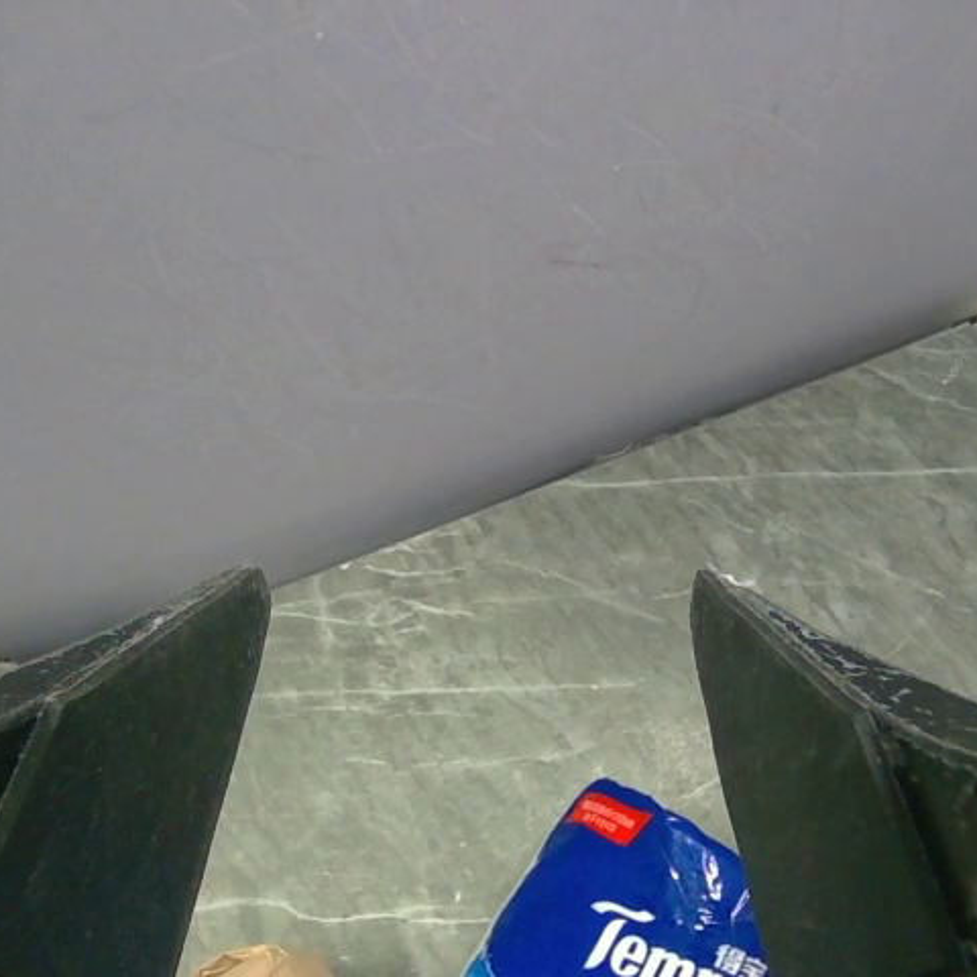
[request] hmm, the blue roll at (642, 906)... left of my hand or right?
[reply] right
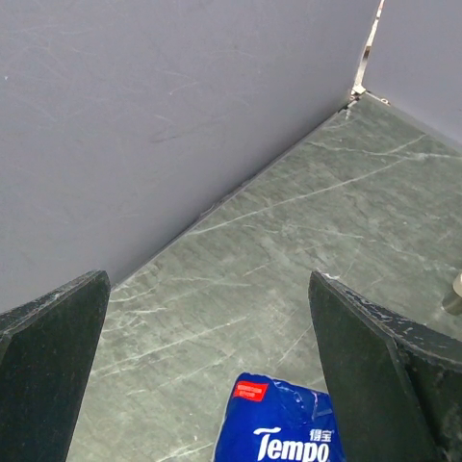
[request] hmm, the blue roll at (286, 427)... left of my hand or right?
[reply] right
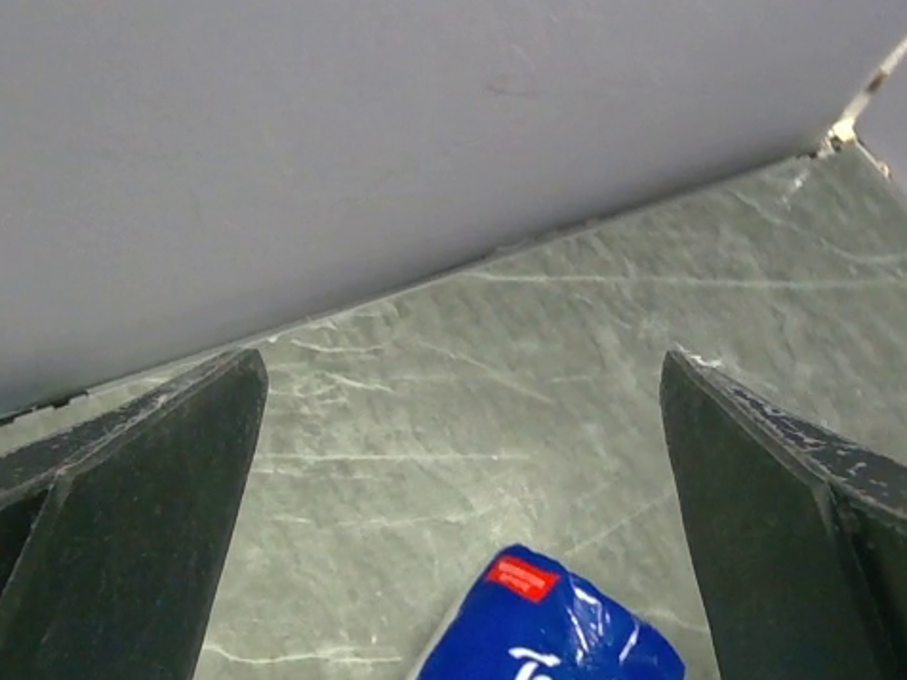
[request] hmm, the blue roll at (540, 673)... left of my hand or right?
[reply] right
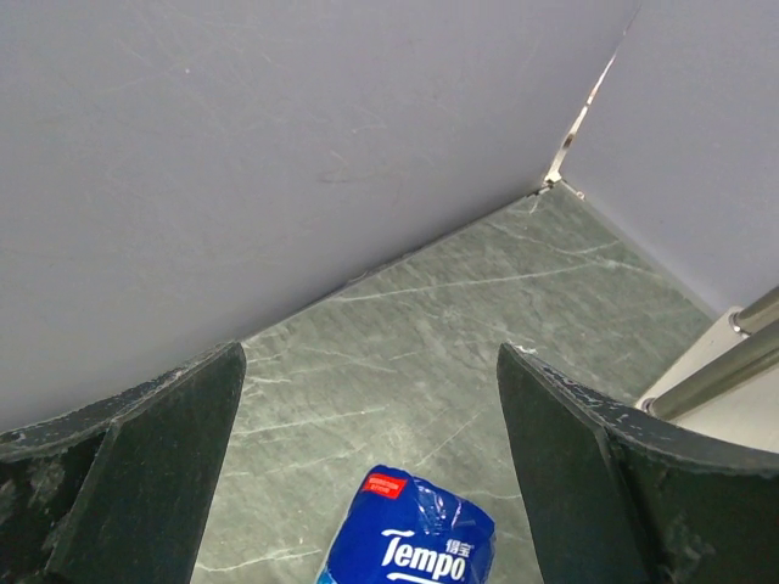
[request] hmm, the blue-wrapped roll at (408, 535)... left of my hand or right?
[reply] right
